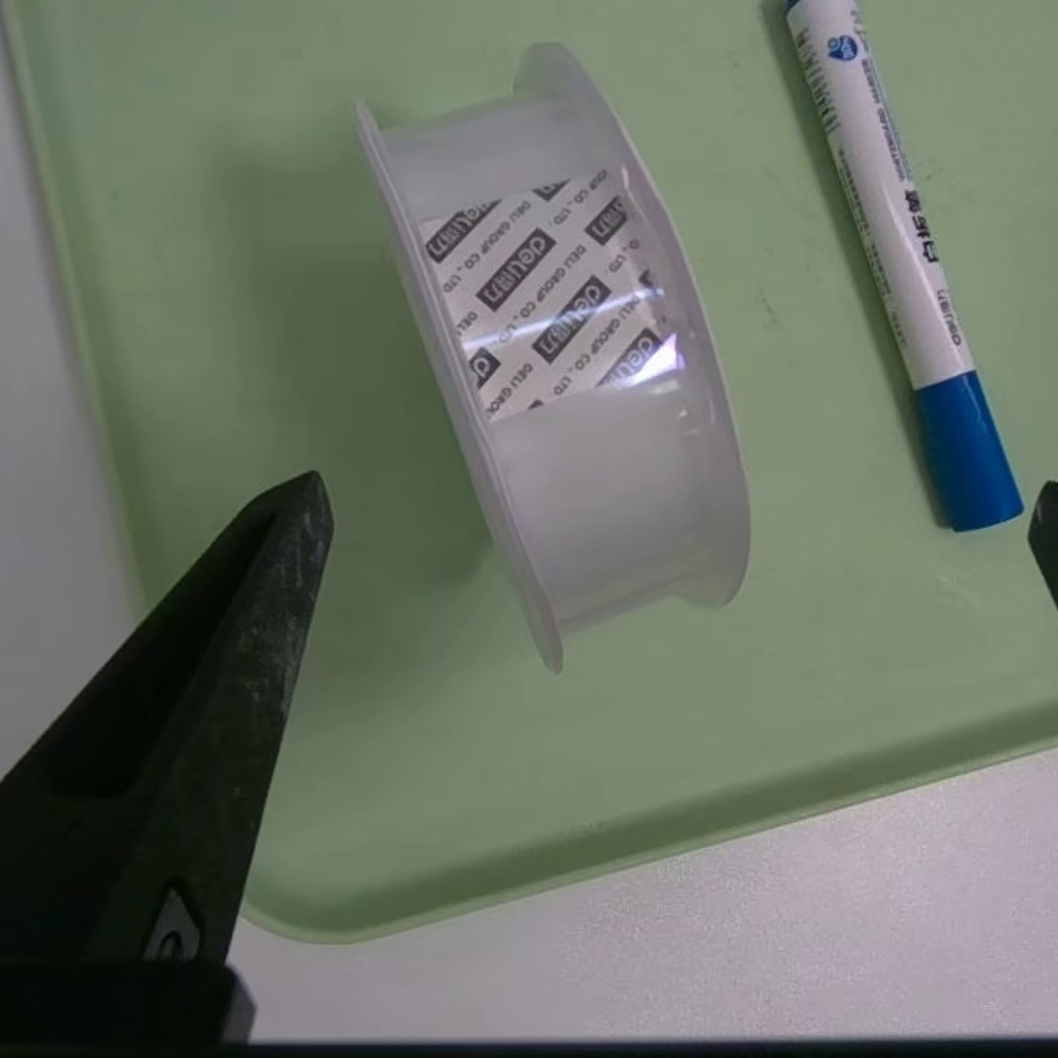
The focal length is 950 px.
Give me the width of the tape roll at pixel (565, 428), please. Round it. It's about 0.04 m across.
